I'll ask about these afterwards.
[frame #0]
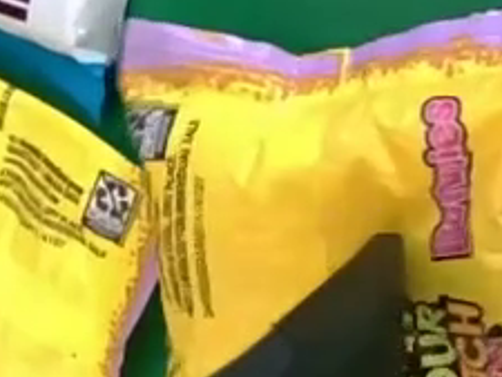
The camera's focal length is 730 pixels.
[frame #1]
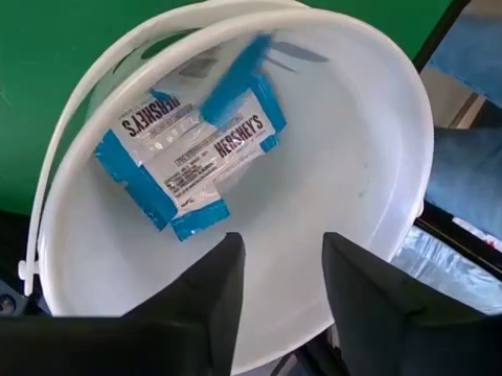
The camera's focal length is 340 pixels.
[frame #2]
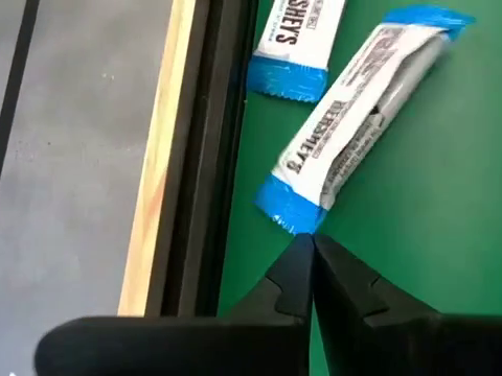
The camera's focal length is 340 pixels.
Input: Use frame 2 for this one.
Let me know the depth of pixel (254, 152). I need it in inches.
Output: 5.4 in.
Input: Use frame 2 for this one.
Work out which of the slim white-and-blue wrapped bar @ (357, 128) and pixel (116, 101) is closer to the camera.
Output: The slim white-and-blue wrapped bar @ (357, 128).
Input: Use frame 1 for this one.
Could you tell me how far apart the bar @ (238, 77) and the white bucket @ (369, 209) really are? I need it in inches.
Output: 3.6 in.
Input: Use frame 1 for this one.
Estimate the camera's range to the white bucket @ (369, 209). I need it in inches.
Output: 6.5 in.
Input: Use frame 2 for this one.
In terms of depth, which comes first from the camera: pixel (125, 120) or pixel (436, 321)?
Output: Pixel (436, 321).
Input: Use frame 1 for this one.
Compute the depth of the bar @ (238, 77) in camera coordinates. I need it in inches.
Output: 6.6 in.
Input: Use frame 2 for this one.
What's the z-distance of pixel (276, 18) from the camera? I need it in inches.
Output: 5.2 in.
